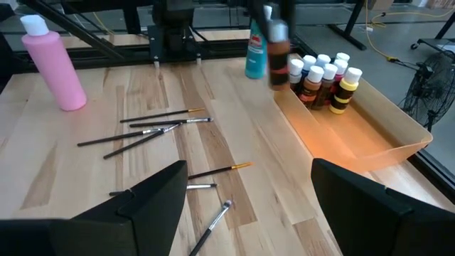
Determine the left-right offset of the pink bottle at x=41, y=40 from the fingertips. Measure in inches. left by 11.9
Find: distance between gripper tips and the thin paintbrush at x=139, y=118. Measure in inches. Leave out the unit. 15.0
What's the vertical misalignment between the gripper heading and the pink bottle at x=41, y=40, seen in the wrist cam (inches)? up by 2.3
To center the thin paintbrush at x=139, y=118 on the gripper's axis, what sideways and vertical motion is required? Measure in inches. left by 7.4, then down by 3.2
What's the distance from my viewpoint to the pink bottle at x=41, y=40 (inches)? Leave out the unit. 13.7
